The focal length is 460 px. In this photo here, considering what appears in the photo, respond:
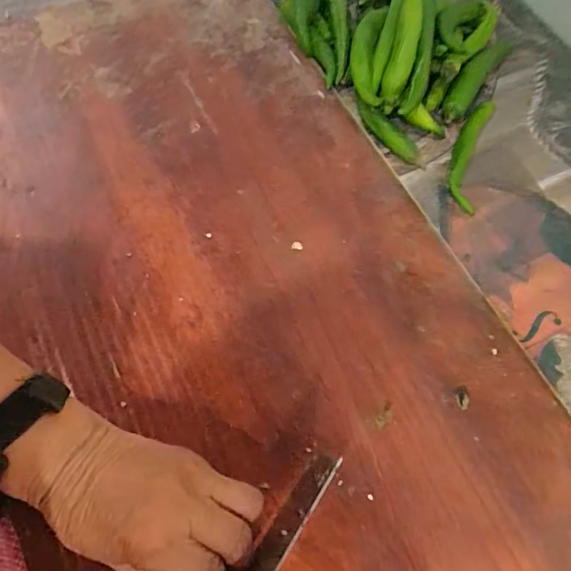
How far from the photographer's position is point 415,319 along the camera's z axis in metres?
0.38

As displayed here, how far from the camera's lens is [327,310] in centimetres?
38.0

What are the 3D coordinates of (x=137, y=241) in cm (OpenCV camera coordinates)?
(-12.7, -3.7, 39.4)

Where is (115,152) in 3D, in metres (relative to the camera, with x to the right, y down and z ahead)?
(-0.163, -0.127, 0.442)

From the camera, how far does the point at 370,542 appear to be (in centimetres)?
30.6

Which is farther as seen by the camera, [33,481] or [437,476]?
[437,476]

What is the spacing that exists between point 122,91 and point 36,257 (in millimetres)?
197

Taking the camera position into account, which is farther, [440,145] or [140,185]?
[440,145]

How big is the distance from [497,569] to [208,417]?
21.6cm

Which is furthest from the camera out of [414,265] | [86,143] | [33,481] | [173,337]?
[86,143]

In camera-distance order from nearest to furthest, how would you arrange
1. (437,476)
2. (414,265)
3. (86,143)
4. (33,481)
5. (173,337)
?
(33,481), (437,476), (173,337), (414,265), (86,143)

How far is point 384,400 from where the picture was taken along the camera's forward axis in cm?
34.6

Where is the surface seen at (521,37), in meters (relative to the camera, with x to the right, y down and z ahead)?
(0.283, -0.297, 0.552)

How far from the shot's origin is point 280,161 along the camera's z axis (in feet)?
1.46

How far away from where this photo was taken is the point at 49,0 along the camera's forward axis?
0.55 m

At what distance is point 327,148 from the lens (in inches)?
17.79

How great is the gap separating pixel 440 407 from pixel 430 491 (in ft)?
0.19

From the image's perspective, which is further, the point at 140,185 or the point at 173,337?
the point at 140,185

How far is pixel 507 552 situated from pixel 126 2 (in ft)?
2.11

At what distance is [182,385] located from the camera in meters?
0.34

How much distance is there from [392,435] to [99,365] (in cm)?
22.4

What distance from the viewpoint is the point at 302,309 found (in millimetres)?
378

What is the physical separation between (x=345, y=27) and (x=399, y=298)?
0.31 metres
